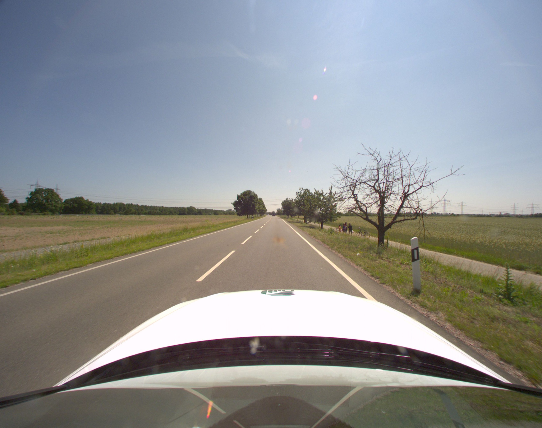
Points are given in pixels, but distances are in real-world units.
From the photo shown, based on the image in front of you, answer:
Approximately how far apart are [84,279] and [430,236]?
2108cm

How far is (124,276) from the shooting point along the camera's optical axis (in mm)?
5014

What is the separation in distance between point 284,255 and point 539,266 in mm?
11827

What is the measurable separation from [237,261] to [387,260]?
16.7 feet

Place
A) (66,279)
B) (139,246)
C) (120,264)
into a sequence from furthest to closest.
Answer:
(139,246) > (120,264) > (66,279)

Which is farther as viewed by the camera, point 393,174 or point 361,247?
point 393,174

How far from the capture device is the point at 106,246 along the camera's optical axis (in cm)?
981

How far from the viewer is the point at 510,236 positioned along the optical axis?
14015 mm

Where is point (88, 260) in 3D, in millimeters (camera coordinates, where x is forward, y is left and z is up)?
(6768, 6217, -1584)

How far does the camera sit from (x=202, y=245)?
10232 millimetres

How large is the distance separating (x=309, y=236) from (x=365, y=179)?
197 inches

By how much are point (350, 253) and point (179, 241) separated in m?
9.29

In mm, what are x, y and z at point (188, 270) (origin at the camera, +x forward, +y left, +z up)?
(5605, 2379, -1565)

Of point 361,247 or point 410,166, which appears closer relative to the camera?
point 361,247

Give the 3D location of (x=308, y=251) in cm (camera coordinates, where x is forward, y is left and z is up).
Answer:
(805, -134, -153)

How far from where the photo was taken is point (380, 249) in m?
8.57

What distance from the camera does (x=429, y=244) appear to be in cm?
1626

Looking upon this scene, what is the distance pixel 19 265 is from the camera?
6.57 metres

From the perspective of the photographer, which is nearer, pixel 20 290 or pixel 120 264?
pixel 20 290

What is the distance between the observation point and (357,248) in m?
8.43

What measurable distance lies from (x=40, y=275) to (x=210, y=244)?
5.81 meters

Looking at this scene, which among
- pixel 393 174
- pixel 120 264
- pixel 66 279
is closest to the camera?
pixel 66 279

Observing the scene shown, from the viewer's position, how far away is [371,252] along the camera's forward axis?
825 cm
